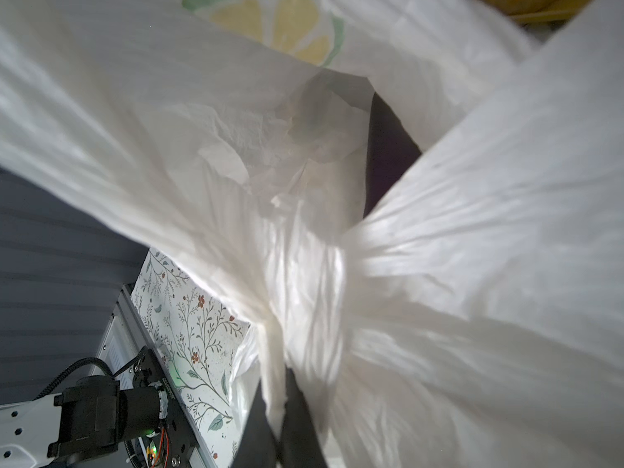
is the spot at x=59, y=355 behind the spot at x=226, y=455 depth-wise
Yes.
How far off is the spot at x=206, y=324 from whoever took this picture?
412 mm from the camera.
What distance is the spot at x=193, y=379 from the camera at?
I'd estimate 403 mm.
Which is farther away in this picture, the spot at x=94, y=321 or the spot at x=17, y=343?
My answer is the spot at x=94, y=321.
Tell me the distance from the viewpoint to the spot at x=536, y=1.
Roughly 223 mm.
